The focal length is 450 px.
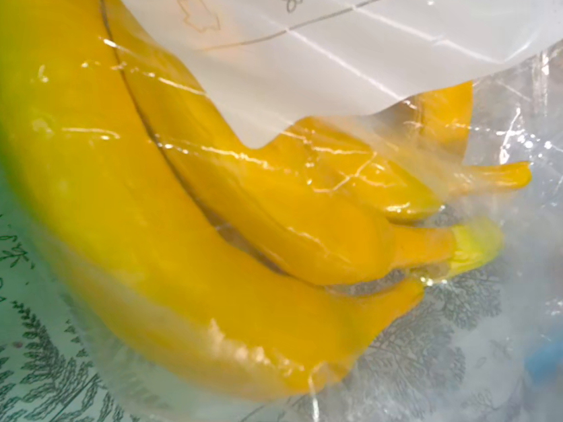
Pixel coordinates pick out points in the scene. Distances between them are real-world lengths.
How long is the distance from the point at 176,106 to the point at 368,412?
0.130 meters

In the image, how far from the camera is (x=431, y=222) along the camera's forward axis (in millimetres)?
169

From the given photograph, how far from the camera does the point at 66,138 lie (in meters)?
0.120

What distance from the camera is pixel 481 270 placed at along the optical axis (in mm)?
204

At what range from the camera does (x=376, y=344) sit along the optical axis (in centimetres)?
18.5

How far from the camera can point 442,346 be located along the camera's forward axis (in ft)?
0.629

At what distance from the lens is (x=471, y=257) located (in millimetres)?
184

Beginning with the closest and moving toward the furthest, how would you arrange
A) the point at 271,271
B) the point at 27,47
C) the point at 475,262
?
the point at 27,47
the point at 271,271
the point at 475,262

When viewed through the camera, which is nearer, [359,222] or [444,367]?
[359,222]

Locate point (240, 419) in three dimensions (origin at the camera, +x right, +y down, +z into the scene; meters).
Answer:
(-0.014, 0.070, 0.165)

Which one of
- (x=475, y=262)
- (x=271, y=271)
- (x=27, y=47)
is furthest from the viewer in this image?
(x=475, y=262)

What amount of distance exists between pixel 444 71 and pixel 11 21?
0.374ft

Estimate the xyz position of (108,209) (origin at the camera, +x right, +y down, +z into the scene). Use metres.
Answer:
(-0.043, 0.000, 0.122)

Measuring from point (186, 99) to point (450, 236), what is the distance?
11.0 centimetres

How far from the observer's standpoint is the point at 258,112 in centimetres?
12.8

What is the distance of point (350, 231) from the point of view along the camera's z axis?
14.1 centimetres

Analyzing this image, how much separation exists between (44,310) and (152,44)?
92 mm

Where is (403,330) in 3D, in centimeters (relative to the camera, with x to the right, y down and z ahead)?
(5.2, 4.8, 18.9)

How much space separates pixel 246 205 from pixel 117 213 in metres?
0.034

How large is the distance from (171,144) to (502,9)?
0.101 meters

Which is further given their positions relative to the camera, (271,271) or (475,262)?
(475,262)

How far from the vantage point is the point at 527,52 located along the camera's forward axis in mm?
127

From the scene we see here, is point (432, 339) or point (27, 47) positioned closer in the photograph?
point (27, 47)
